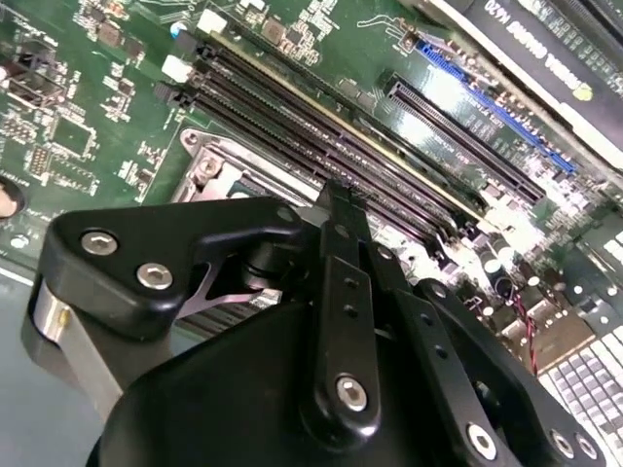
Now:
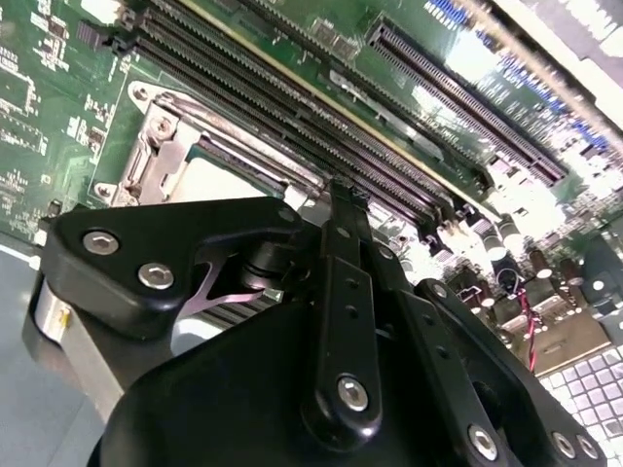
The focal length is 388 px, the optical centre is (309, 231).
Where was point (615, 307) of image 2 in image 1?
[595, 305]
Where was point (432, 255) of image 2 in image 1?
[441, 269]
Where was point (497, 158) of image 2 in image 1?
[488, 184]
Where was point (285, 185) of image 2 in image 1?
hidden
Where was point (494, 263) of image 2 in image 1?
[490, 275]
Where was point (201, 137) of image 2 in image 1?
[243, 175]
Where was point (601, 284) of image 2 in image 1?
[580, 289]
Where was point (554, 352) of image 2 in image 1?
[549, 351]
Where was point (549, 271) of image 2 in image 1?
[537, 279]
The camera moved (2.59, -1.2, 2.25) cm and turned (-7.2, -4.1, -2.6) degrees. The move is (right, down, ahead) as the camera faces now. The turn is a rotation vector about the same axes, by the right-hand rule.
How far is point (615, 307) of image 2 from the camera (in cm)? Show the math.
Same point in image 1: (595, 305)
Lens distortion: small
Corrected for the turn = (595, 305) rotated by (7.2, 4.1, 2.6) degrees = (632, 272)
Disparity in y = 272 − 307 = -35 px
Pixels from centre = 272 − 231 = 41 px
Depth = (focal length × move down − pixels from centre × move ahead) ÷ disparity = (388 × (-1.2) − 41 × 2.25) ÷ (-35) = (-465.6 − 92.25) ÷ (-35) = -557.85 ÷ (-35) = 15.9 cm
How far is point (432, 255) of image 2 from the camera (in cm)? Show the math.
Same point in image 1: (441, 269)
Lens distortion: small
Corrected for the turn = (441, 269) rotated by (7.2, 4.1, 2.6) degrees = (471, 227)
Disparity in x = 471 − 432 = 39 px
Pixels from centre = 471 − 309 = 162 px
Depth = (focal length × move right − pixels from centre × move ahead) ÷ disparity = (388 × 2.59 − 162 × 2.25) ÷ 39 = (1004.92 − 364.5) ÷ 39 = 640.42 ÷ 39 = 16.4 cm
